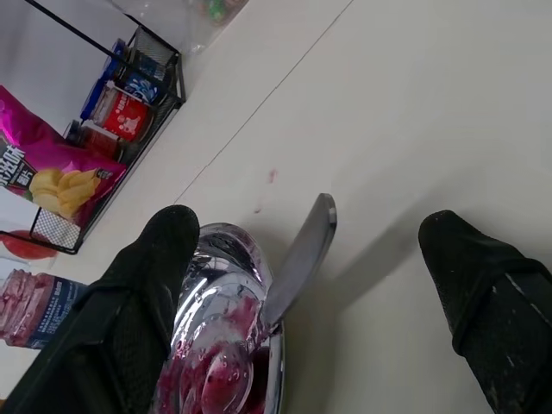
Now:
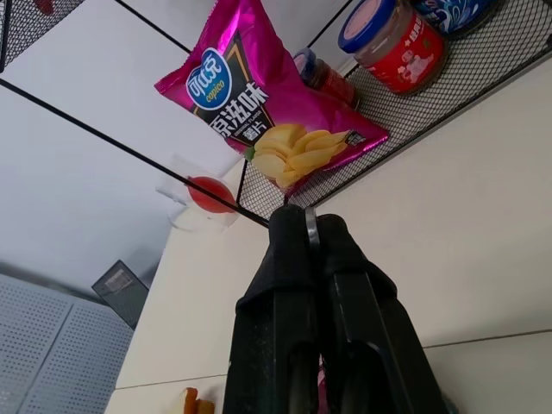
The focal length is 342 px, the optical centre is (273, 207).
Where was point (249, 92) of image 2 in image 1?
[10, 151]
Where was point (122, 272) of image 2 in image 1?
out of view
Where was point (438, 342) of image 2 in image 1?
hidden
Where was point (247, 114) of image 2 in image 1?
[15, 166]
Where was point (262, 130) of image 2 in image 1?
[30, 176]
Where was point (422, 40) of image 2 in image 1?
[128, 108]
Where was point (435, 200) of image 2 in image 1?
[136, 199]
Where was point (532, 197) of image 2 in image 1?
[160, 183]
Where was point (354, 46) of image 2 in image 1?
[85, 115]
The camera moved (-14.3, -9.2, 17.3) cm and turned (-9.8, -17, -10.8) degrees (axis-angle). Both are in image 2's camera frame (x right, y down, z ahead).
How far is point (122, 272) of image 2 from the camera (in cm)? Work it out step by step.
In image 1: out of view, so can't triangulate
Depth ≈ 102.1 cm
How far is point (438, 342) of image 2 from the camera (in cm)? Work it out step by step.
In image 1: hidden, so can't triangulate
Depth ≈ 19.4 cm
